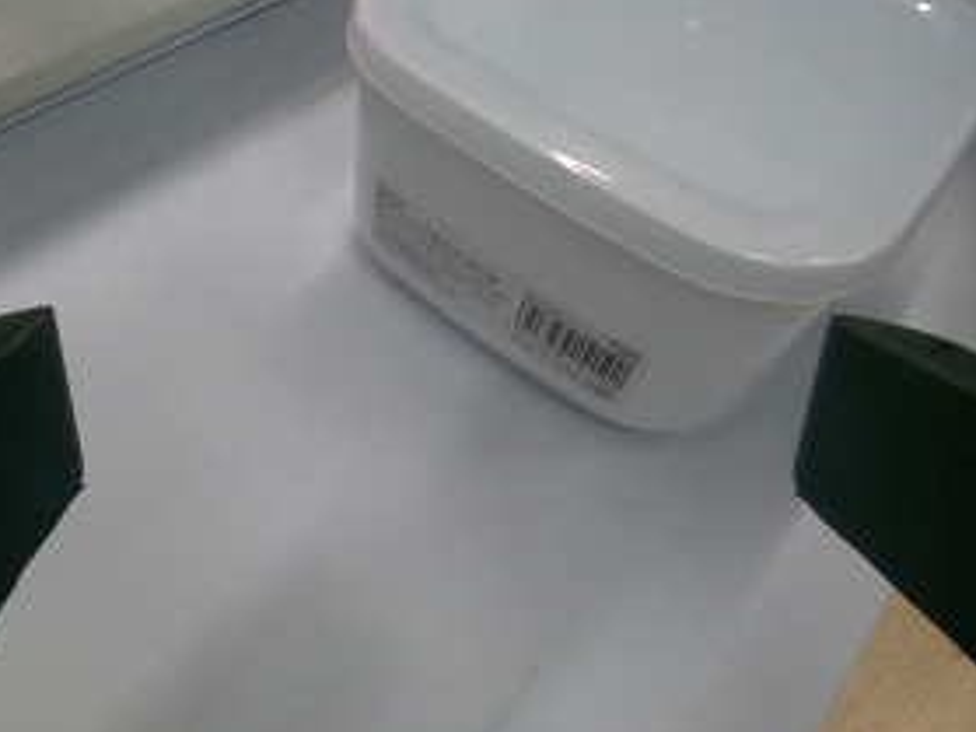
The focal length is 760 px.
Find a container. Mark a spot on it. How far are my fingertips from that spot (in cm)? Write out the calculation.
Where the fingertips would meet: at (452, 371), depth ≈ 11.2 cm
Container: at (673, 166), depth ≈ 13.1 cm
Forward = object depth - fingertip depth = 13.1 - 11.2 = 1.9 cm
Right of the fingertips ≈ 4.0 cm
Down from the fingertips ≈ -3.5 cm
Total distance = √(forward² + right² + down²) = √(1.9² + 4.0² + (-3.5)²) = 5.6 cm
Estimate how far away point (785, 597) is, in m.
0.154
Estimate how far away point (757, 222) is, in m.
0.123
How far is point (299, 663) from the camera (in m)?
0.137
